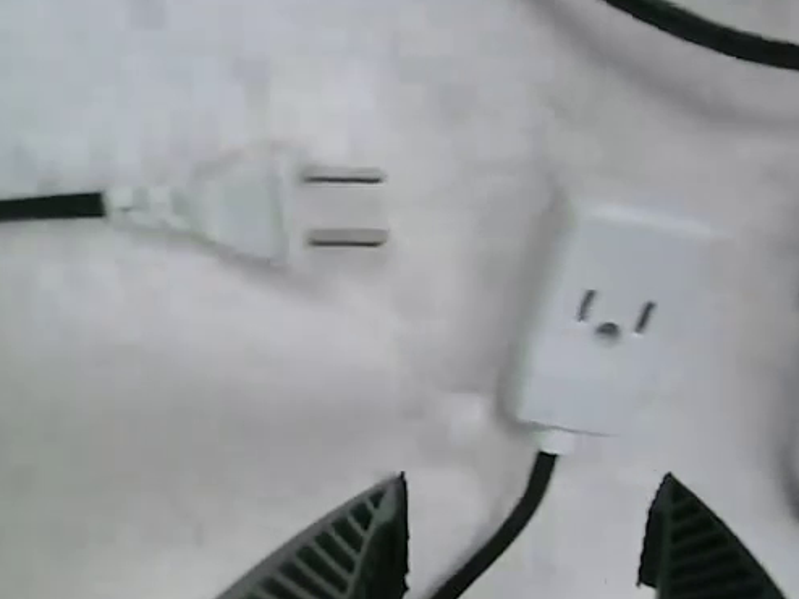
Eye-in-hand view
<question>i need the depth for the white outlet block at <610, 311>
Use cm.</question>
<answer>Close to 15.2 cm.</answer>
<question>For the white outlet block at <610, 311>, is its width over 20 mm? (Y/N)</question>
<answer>Y.</answer>
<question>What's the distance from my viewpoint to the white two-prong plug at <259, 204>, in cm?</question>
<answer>13.7 cm, roughly.</answer>
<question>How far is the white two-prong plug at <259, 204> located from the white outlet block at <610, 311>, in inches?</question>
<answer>They're about 2.9 in apart.</answer>
